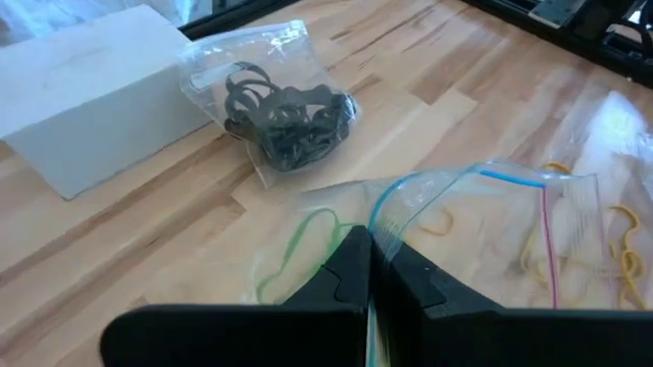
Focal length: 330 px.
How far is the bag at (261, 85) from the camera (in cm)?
30.9
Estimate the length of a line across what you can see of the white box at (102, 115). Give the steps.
True size ≈ 13.0 cm
Edges: (75, 26), (119, 171)
Size in pixels = √((119 - 75)² + (171 - 26)²) = 152 px
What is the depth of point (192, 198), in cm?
29.5
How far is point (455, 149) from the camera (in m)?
0.361
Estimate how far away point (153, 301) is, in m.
0.243
